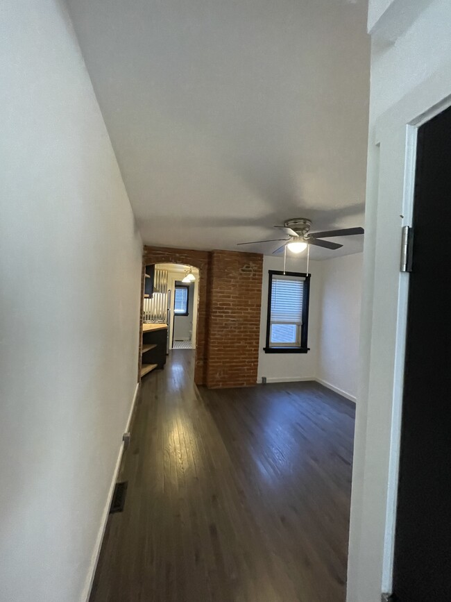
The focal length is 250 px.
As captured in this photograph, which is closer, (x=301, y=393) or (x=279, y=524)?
(x=279, y=524)

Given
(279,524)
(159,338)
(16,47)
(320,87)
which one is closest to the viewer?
(16,47)

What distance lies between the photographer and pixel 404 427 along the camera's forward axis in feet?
1.72

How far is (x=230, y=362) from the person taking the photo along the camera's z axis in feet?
15.6

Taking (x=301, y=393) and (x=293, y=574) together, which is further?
(x=301, y=393)

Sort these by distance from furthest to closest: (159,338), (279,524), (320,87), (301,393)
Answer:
(159,338), (301,393), (279,524), (320,87)

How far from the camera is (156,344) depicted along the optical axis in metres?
5.77

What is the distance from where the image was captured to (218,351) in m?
4.68

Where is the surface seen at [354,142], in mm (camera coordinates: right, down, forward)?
(735, -898, 1401)

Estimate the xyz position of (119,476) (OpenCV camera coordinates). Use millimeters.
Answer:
(-948, 1573, 2211)

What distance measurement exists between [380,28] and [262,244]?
11.5ft

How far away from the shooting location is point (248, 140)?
142 cm

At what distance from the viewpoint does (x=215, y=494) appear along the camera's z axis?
2053mm

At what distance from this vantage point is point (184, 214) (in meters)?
2.71

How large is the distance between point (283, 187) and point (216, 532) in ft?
8.48

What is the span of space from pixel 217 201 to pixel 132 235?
3.52ft

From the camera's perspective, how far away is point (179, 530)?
5.63 ft

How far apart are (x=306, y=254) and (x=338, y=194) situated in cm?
280

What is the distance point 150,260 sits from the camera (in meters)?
4.55

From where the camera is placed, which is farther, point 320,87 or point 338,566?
point 338,566

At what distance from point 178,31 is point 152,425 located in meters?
3.49

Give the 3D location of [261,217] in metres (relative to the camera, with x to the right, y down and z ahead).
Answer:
(0.41, -0.93, 2.75)

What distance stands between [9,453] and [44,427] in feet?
0.62
